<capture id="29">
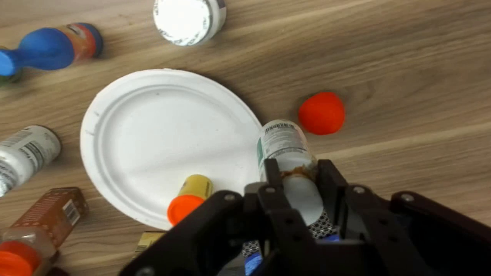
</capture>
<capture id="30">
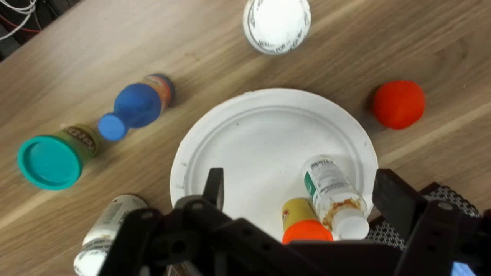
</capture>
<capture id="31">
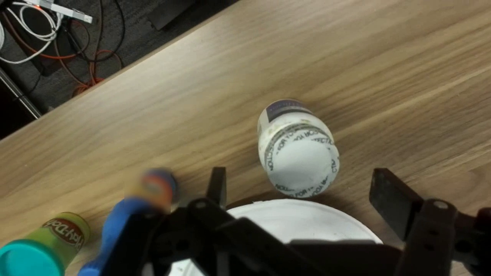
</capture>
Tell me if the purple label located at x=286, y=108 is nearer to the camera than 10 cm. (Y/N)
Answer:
N.
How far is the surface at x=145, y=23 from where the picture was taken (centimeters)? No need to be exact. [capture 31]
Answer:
121
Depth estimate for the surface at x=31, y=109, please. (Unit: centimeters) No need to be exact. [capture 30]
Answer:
28
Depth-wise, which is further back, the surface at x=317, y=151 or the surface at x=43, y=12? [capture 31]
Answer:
surface at x=43, y=12
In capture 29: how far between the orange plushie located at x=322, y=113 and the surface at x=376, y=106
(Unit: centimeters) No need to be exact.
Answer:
7
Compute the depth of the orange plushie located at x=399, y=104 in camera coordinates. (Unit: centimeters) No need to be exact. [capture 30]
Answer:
25
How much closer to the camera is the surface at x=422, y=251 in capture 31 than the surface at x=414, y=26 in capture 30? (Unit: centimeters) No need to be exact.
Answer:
18
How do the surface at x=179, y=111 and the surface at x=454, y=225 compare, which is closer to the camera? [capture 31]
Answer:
surface at x=454, y=225
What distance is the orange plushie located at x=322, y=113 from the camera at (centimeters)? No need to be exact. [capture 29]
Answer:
28
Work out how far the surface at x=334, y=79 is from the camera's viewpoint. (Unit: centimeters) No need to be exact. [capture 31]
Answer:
22
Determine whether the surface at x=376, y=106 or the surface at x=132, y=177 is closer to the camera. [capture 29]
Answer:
surface at x=376, y=106
